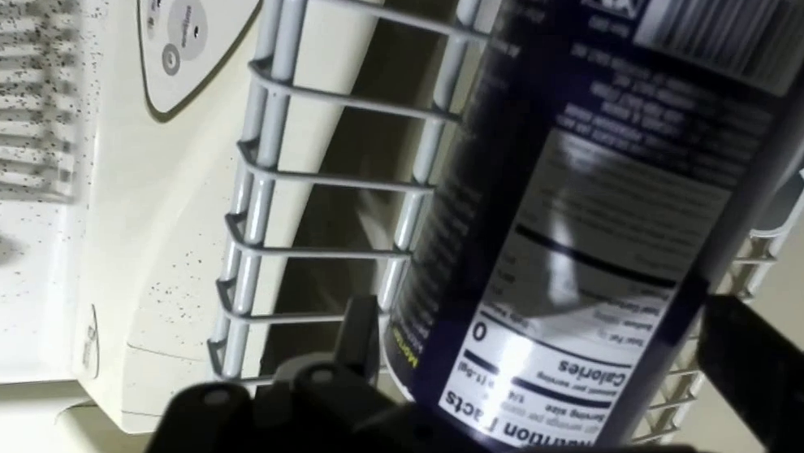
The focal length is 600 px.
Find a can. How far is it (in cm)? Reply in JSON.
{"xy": [672, 48], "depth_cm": 11.6}
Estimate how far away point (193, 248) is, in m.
0.412
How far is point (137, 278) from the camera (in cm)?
41.8
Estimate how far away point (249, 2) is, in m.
0.316
